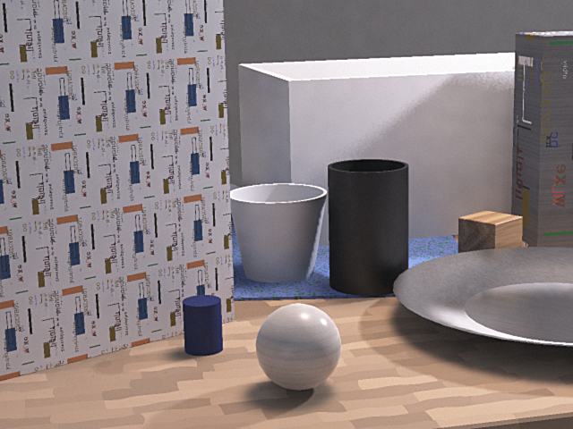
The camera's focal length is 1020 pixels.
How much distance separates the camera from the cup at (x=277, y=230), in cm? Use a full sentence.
Looking through the camera, the cup at (x=277, y=230) is about 89 cm away.
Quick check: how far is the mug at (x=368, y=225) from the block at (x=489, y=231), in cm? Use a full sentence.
The Euclidean distance from the mug at (x=368, y=225) to the block at (x=489, y=231) measures 14 cm.
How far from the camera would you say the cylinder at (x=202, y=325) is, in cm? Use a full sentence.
The distance from the camera to the cylinder at (x=202, y=325) is 74 cm.
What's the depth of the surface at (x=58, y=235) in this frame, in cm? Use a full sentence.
Seen from the camera, the surface at (x=58, y=235) lies at a depth of 71 cm.
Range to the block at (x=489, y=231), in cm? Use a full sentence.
The camera depth at the block at (x=489, y=231) is 94 cm.
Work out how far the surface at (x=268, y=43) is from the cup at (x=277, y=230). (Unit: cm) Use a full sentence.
The distance from the surface at (x=268, y=43) to the cup at (x=277, y=230) is 357 cm.
